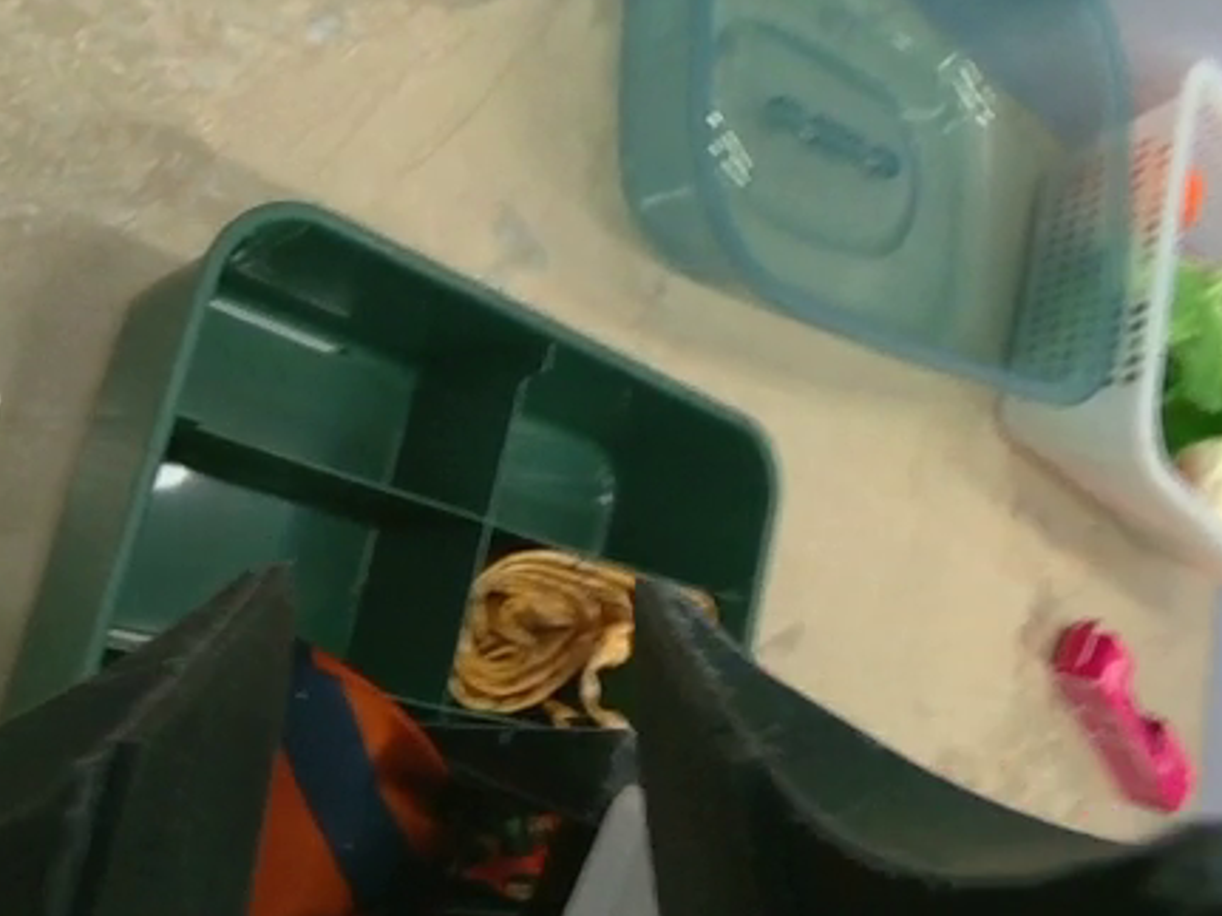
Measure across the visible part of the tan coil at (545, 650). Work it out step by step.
True span ≈ 5.2 cm
Opposite edges: (536, 707), (562, 550)
Span in pixels = √((562 − 536)² + (707 − 550)²) = 159 px
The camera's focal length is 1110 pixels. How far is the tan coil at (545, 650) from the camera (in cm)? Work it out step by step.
Depth = focal length × true span ÷ span in pixels = 1110 × 5.2 ÷ 159 = 36.3 cm
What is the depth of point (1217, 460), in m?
0.710
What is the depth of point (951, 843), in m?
0.065
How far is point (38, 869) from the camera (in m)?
0.066
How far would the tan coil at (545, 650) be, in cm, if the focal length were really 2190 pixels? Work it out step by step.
Depth = focal length × true span ÷ span in pixels = 2190 × 5.2 ÷ 159 = 71.6 cm
